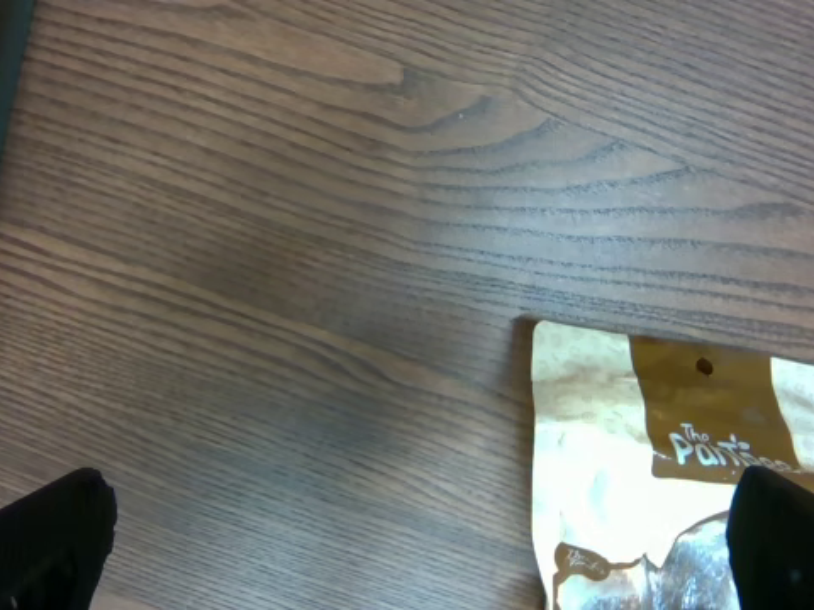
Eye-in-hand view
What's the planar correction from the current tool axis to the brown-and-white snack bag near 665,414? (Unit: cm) Aligning the claw with the brown-and-white snack bag near 665,414 in the end effector's frame takes 11.5 centimetres to the right and 7.7 centimetres down.
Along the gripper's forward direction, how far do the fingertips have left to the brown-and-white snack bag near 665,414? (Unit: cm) 12.6 centimetres ahead.
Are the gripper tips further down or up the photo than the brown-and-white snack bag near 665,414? In the photo, the gripper tips appear further down.
